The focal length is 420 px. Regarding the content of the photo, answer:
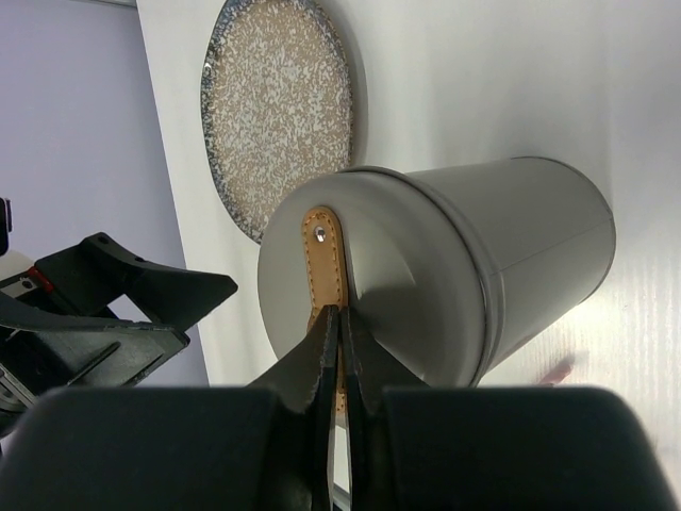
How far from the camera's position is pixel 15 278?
265 millimetres

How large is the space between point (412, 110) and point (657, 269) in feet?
0.63

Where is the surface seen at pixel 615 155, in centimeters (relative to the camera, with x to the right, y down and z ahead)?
(15.0, -5.8, 22.8)

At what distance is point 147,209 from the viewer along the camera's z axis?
73.4 centimetres

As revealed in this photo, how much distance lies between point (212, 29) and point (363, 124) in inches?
11.07

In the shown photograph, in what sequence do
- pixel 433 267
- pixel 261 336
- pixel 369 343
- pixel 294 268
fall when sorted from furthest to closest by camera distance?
pixel 261 336 > pixel 294 268 > pixel 433 267 > pixel 369 343

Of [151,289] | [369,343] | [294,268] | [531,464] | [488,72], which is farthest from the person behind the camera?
[151,289]

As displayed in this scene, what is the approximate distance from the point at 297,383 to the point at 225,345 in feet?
2.13

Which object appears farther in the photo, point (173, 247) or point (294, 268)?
point (173, 247)

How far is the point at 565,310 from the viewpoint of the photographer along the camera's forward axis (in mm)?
219

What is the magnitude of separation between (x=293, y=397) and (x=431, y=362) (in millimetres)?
71

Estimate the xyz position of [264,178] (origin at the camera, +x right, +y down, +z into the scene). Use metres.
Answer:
(-0.092, -0.094, 0.477)

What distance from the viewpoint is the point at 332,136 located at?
378 mm

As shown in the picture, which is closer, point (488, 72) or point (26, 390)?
point (26, 390)

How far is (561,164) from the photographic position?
0.25 meters

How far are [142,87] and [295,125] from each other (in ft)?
1.48

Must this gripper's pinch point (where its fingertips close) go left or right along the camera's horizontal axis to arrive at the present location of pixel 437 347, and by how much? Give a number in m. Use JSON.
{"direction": "right", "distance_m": 0.031}

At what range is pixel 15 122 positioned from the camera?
1.971 feet

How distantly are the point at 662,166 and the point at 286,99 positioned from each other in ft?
1.05

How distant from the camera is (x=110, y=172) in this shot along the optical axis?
2.260ft

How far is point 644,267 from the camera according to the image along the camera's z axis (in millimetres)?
229

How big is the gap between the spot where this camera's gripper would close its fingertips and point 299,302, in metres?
0.02

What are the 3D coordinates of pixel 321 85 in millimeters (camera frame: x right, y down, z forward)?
(-21, -157, 374)

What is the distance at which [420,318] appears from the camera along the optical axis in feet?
0.42

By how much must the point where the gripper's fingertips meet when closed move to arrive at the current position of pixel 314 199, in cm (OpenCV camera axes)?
(-0.9, -4.1, 0.2)

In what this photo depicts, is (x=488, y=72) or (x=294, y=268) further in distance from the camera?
(x=488, y=72)

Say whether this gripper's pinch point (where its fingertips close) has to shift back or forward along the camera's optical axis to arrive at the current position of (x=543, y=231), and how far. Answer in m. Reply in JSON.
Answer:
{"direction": "forward", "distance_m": 0.030}
